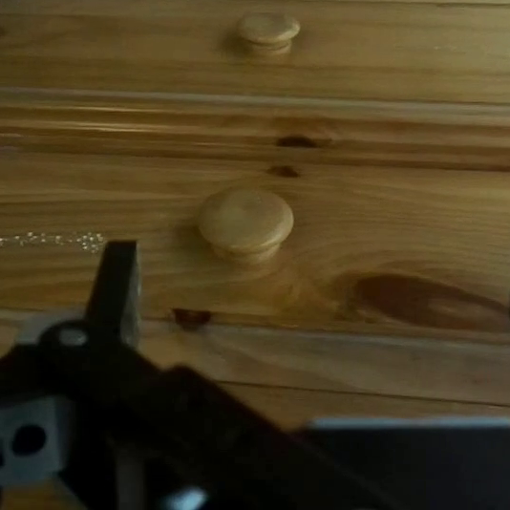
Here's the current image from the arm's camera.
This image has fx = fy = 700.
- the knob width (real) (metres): 0.04
